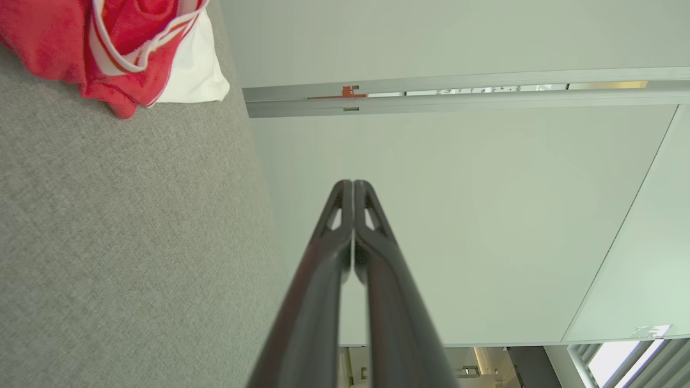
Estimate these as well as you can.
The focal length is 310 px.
- Figure out the depth difference between pixel (562, 88) and the closer pixel (66, 320)
Use centimetres. Round it.
- 51 centimetres more distance.
- Figure out the depth difference between pixel (671, 289) and the closer garment located at (119, 23)
Use centimetres. Round it.
- 89 centimetres more distance.
- Figure out the depth difference between pixel (593, 183) and the closer pixel (527, 85)
Use centimetres. Round it.
- 13 centimetres more distance.
- Figure out the depth difference between pixel (588, 188) and the closer pixel (38, 85)
Use centimetres. Round it.
- 66 centimetres more distance.
- What's the straight distance from pixel (671, 289) over to the garment located at (119, 23)? Use centimetres. Round it.
- Straight line: 156 centimetres.
